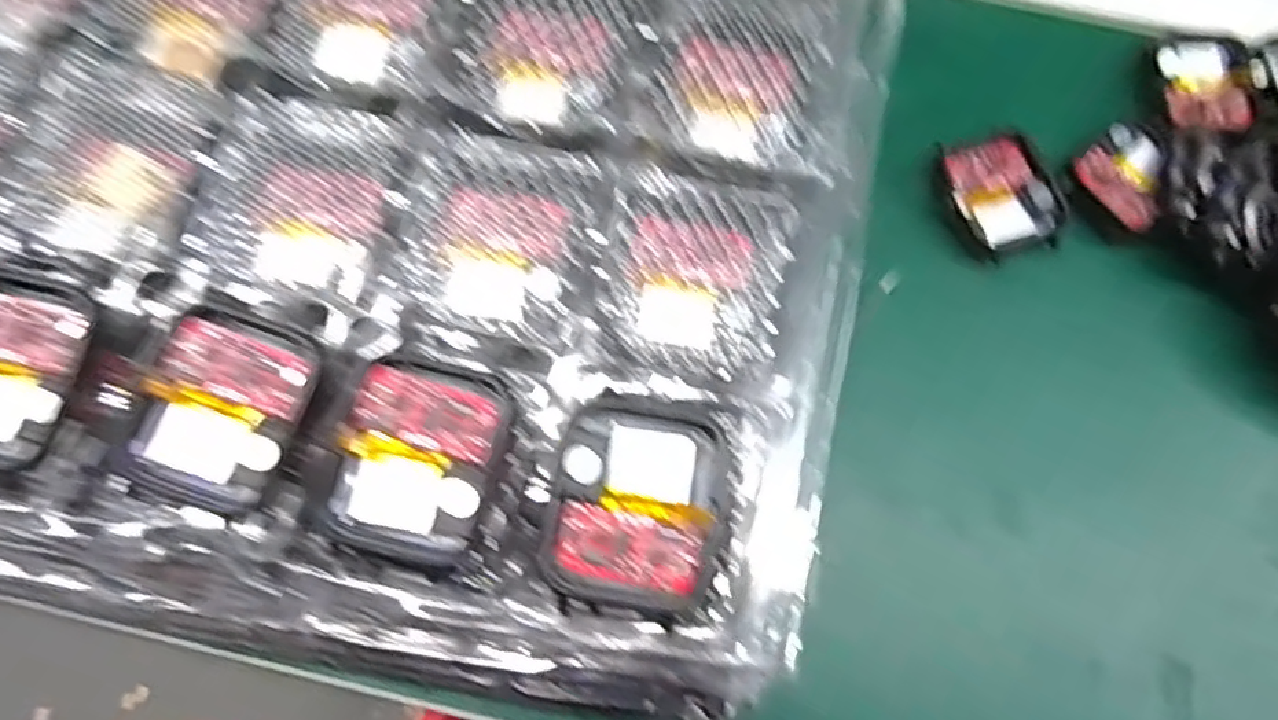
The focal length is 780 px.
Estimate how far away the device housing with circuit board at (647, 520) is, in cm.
17.1
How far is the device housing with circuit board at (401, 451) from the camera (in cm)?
17.3
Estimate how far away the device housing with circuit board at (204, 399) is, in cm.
17.6
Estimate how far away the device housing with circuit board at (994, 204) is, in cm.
27.7
